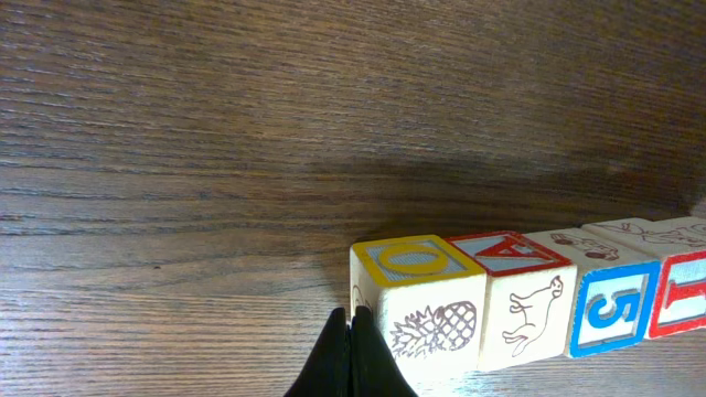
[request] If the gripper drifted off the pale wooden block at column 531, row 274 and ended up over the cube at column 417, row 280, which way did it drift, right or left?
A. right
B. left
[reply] B
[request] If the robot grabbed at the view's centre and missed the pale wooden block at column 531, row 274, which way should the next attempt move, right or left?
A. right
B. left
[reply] A
